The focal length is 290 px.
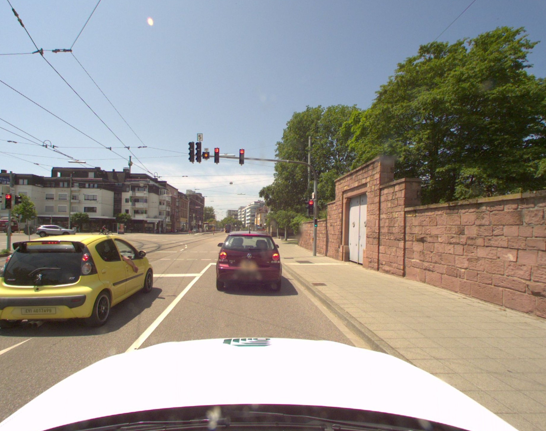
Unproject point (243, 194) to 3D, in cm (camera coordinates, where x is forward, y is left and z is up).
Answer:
(6008, 644, 428)

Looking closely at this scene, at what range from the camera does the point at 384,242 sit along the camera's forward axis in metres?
9.86

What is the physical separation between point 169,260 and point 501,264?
1153 centimetres

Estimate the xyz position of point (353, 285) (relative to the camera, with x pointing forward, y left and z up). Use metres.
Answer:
(7.20, -1.90, -1.69)

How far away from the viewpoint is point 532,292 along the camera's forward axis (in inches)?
199

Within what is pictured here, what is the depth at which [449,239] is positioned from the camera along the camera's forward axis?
6943 mm

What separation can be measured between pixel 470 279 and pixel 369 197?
517cm

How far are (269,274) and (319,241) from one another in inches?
467

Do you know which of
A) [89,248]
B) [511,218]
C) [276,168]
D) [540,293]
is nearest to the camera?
[89,248]

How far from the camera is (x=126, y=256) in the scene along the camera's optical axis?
5387mm

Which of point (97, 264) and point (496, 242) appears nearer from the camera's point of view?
point (97, 264)

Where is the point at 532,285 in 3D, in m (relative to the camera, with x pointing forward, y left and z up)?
(5.02, -4.06, -1.11)

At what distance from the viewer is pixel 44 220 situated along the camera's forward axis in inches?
2461

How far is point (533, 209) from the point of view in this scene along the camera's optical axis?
16.8ft

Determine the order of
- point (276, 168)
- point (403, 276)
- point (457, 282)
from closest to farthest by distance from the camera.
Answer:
point (457, 282) < point (403, 276) < point (276, 168)

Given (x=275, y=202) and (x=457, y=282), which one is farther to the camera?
(x=275, y=202)

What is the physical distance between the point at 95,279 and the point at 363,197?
1048cm

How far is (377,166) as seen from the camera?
1056 cm

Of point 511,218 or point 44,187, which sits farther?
point 44,187

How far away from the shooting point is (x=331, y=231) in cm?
1577

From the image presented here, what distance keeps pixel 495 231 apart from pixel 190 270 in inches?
328

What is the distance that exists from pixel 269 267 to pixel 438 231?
4.13 meters

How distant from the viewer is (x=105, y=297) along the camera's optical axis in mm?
4425
